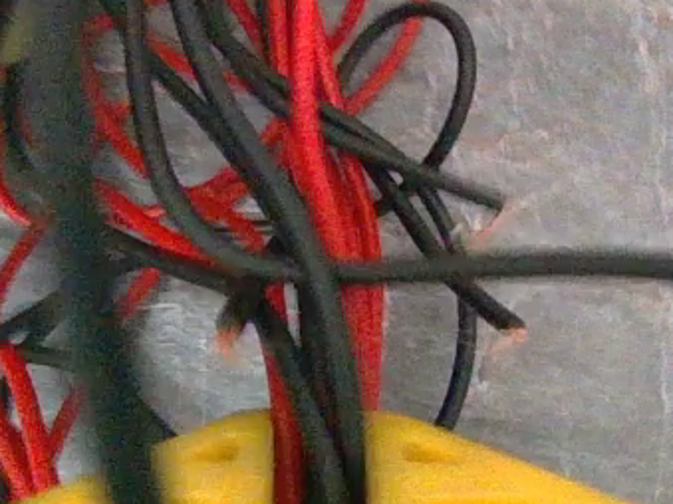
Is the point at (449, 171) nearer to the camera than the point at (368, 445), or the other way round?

The point at (368, 445).

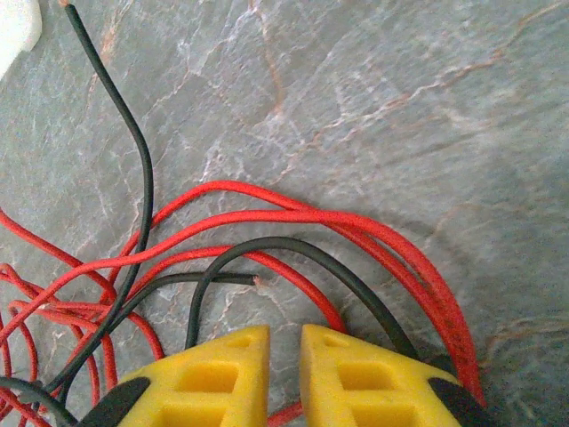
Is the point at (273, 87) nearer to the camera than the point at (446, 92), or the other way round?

The point at (446, 92).

